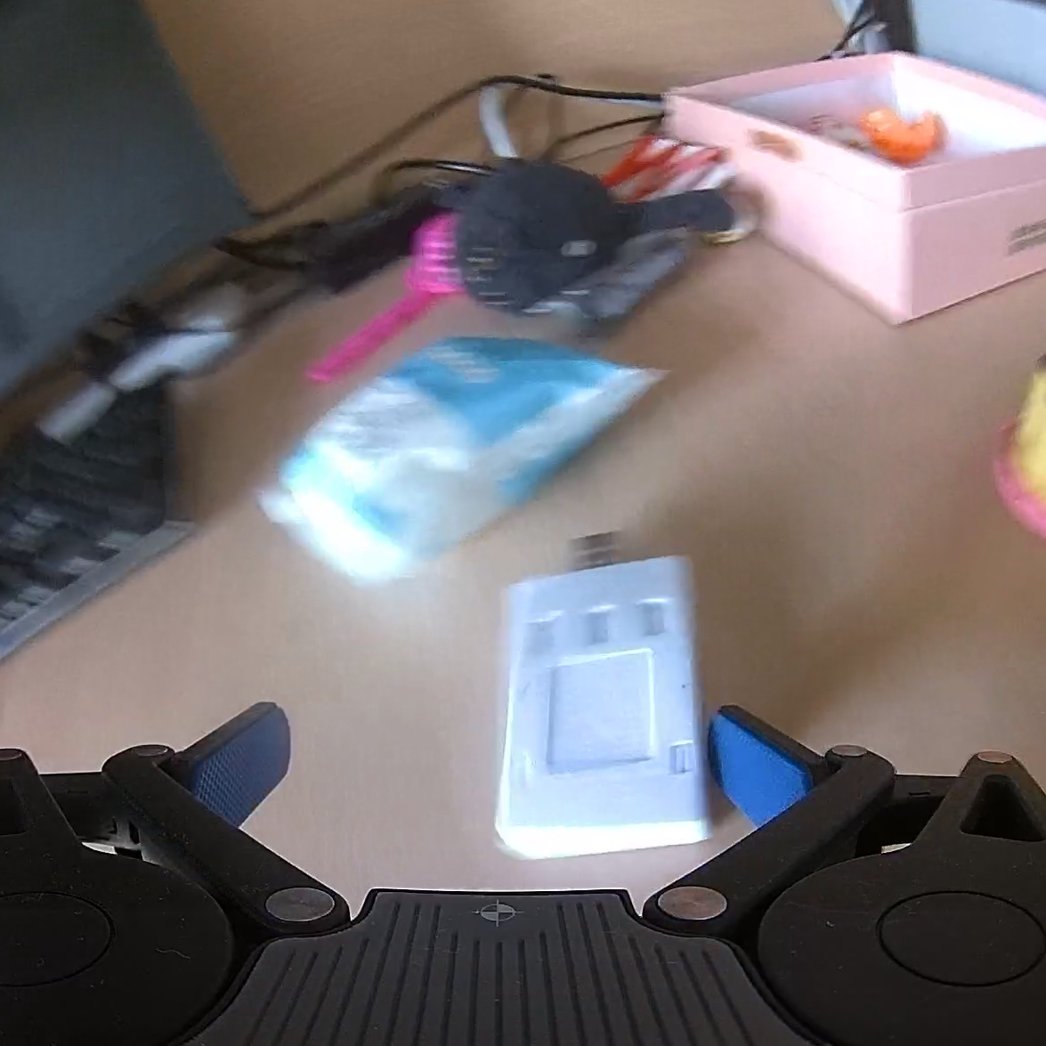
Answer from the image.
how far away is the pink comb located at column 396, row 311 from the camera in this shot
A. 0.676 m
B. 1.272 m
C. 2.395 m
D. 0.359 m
D
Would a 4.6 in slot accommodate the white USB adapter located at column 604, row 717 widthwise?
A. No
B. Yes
B
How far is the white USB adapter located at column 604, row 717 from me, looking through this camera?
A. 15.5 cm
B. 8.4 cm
A
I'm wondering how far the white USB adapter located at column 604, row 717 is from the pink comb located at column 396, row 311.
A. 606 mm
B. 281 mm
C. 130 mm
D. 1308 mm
B
